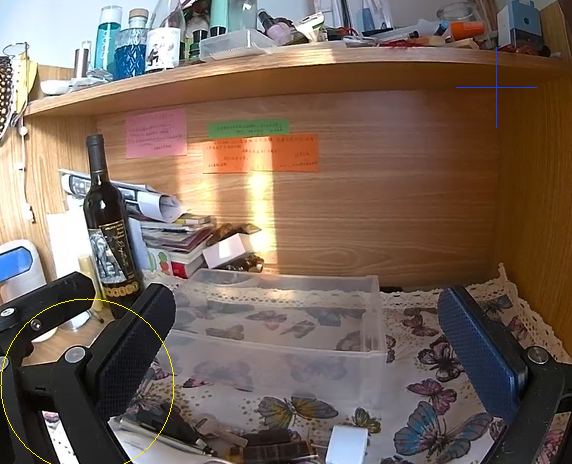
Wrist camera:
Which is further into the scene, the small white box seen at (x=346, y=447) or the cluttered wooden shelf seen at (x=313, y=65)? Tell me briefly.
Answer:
The cluttered wooden shelf sits farther back.
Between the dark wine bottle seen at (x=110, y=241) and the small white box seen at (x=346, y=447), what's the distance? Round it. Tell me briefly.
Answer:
About 15in.
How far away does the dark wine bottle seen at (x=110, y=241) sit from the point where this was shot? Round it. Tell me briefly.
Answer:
16in or so.
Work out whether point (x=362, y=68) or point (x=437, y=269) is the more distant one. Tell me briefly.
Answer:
Point (x=437, y=269) lies farther out.
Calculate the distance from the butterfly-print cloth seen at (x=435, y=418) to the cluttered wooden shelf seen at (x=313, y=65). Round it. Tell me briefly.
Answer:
14in or so.
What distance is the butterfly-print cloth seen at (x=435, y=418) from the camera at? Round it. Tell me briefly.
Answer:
Somewhere near 9in.
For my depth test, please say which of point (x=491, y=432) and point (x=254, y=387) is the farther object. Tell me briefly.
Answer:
I'd go with point (x=254, y=387).
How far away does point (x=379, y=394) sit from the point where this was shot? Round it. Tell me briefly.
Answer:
Estimated at 11in.
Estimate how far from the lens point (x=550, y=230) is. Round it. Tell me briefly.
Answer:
Estimated at 11in.
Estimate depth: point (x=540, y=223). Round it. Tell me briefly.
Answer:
It's roughly 12in from the lens.
